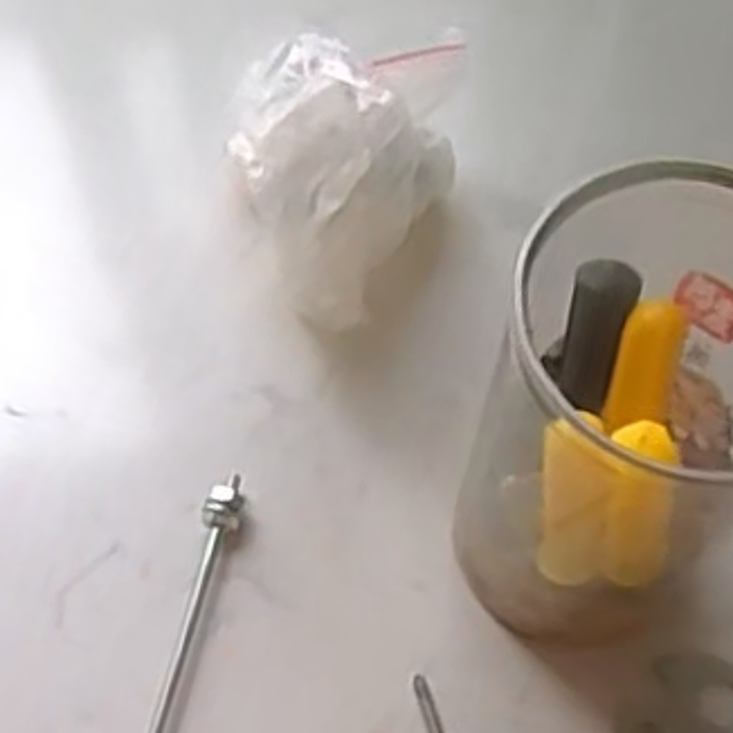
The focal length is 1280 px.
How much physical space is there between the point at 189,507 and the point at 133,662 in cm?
5.9

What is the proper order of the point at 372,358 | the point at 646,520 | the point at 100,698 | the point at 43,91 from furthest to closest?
1. the point at 43,91
2. the point at 372,358
3. the point at 100,698
4. the point at 646,520

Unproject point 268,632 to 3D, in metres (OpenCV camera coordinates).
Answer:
(-0.034, 0.094, 0.448)

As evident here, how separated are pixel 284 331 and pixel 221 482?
6.9 cm

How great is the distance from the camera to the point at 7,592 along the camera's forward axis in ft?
1.480

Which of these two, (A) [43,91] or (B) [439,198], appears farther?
(A) [43,91]

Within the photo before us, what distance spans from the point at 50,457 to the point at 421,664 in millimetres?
157

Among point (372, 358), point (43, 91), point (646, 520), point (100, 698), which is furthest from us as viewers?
point (43, 91)

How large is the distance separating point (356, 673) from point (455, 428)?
0.325 ft

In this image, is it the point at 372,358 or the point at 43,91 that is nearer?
the point at 372,358

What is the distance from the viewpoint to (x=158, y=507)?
1.515 ft

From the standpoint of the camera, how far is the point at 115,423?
1.583 feet

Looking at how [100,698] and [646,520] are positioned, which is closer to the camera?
[646,520]

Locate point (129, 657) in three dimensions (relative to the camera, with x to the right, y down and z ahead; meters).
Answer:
(-0.082, 0.101, 0.436)

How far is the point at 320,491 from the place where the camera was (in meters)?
0.470

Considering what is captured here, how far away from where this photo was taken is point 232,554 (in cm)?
45.7

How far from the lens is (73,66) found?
1.290m

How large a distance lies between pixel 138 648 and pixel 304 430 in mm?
101

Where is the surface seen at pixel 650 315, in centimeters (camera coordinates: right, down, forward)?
(7.7, -1.4, 35.3)

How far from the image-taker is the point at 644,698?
0.441 metres

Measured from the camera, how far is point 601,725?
0.436 metres

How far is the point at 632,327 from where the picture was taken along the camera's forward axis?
0.356 metres

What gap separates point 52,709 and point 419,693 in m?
0.126
